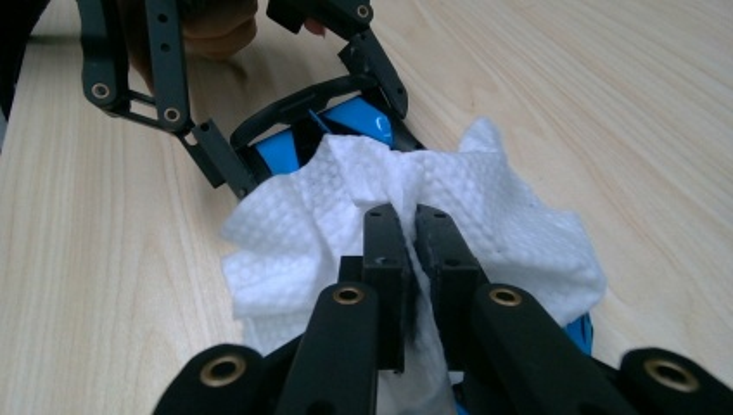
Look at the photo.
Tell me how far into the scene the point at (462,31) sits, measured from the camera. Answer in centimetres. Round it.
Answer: About 25 centimetres.
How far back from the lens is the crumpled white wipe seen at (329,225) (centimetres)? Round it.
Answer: It's about 10 centimetres away.
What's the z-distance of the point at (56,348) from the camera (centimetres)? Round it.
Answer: Maybe 13 centimetres.
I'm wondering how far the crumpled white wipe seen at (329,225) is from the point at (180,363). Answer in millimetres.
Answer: They're about 80 millimetres apart.
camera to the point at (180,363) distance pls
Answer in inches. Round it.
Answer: Looks like 5 inches.
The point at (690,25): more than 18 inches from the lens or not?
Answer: No.
